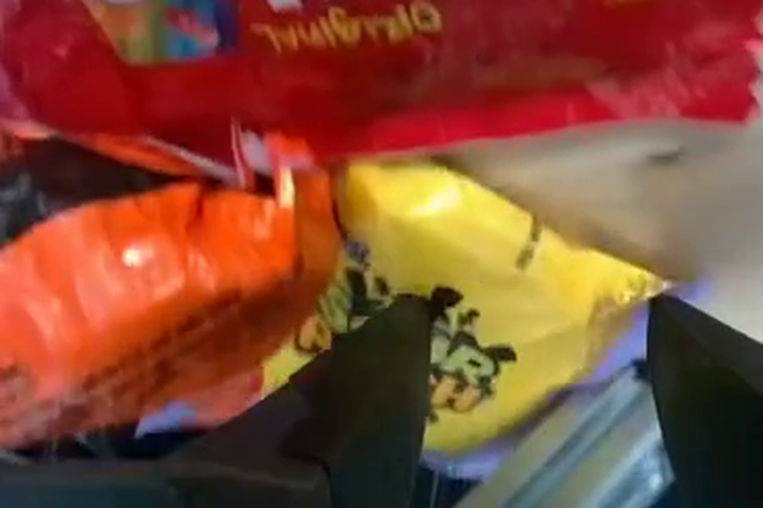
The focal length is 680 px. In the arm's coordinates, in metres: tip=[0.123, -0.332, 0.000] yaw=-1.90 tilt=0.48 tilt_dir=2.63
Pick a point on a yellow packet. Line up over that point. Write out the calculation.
Yellow packet: pixel (462, 302)
Where the gripper would land: (546, 325)
Error right in the image ≈ -0.013 m
Error up in the image ≈ 0.005 m
Image right, in the arm's axes = (cos(yaw), sin(yaw)) = (cos(-1.90), sin(-1.90)) = (-0.323, -0.946)
Image up, in the arm's axes = (-sin(yaw), cos(yaw)) = (0.946, -0.323)
Move = error right * image right + error up * image up = -0.013 * (-0.323, -0.946) + 0.005 * (0.946, -0.323) = (0.009, 0.011) m
Goal = tip + move = (0.123, -0.332) + (0.009, 0.011) = (0.132, -0.321) m
Length of the move = sqrt(0.009^2 + 0.011^2) = 0.014 m
Lined up to begin with (within 0.02 m)? 0.014 < 0.02, so yes
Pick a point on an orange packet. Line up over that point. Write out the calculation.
Orange packet: pixel (67, 302)
Where the gripper would land: (546, 325)
Error right in the image ≈ -0.052 m
Error up in the image ≈ 0.036 m
Image right, in the arm's axes = (cos(yaw), sin(yaw)) = (cos(-1.90), sin(-1.90)) = (-0.323, -0.946)
Image up, in the arm's axes = (-sin(yaw), cos(yaw)) = (0.946, -0.323)
Move = error right * image right + error up * image up = -0.052 * (-0.323, -0.946) + 0.036 * (0.946, -0.323) = (0.051, 0.038) m
Goal = tip + move = (0.123, -0.332) + (0.051, 0.038) = (0.174, -0.294) m
Length of the move = sqrt(0.051^2 + 0.038^2) = 0.064 m
Lined up to begin with (within 0.02 m)? 0.064 >= 0.02, so no
